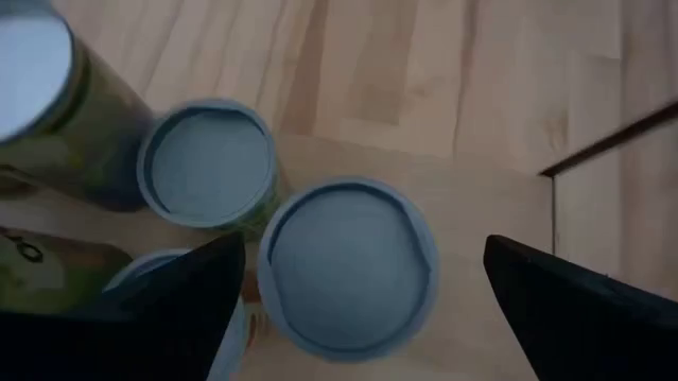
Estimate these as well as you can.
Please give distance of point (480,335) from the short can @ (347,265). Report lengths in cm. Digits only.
11.9

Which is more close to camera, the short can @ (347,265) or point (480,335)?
short can @ (347,265)

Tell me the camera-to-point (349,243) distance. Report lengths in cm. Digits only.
12.6

